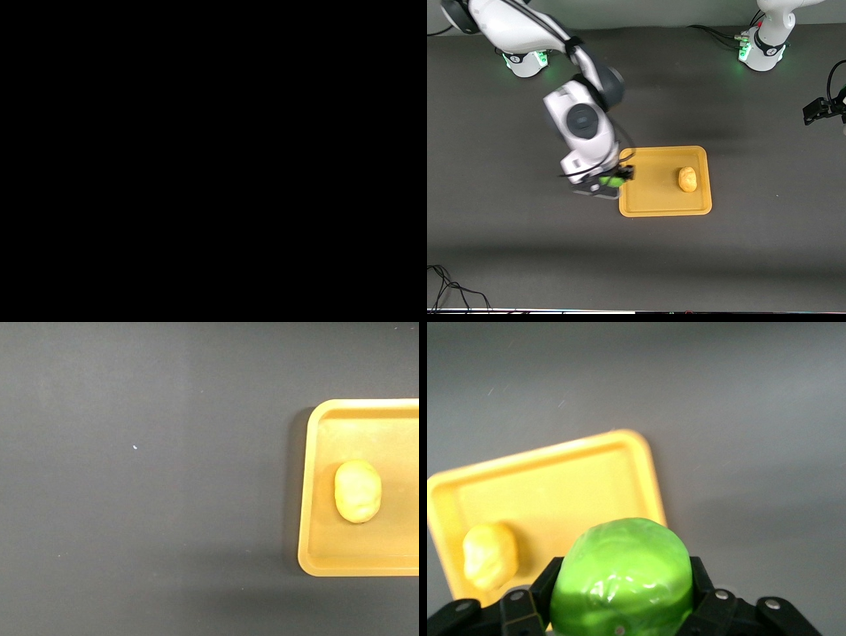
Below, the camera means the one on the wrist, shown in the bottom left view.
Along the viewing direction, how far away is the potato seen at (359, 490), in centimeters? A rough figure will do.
Approximately 48 cm.
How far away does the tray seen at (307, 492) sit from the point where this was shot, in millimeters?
Approximately 514 mm.
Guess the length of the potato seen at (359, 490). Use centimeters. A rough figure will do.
Approximately 9 cm.
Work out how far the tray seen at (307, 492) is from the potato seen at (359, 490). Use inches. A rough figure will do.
Approximately 3 in.
